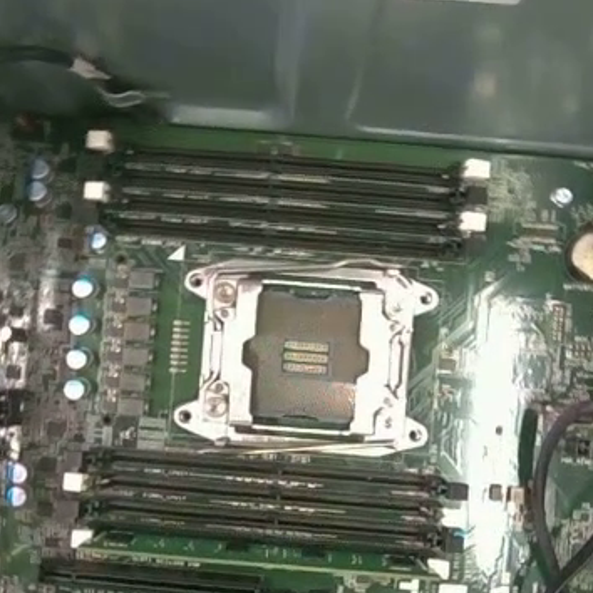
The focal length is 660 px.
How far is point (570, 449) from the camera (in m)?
0.268
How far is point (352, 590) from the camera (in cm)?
27.1
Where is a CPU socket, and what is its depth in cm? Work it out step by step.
Pixel: (307, 344)
Endpoints: (203, 348), (408, 363)
Size in the image = sqrt((408 - 203)**2 + (363 - 348)**2) = 206 px
Real size ~ 8.4 cm
Distance = focal length * real size / size in the image = 660 * 8.4 / 206 = 26.9 cm
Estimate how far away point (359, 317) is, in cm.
26.9
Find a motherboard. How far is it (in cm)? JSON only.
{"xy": [258, 362], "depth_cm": 26.9}
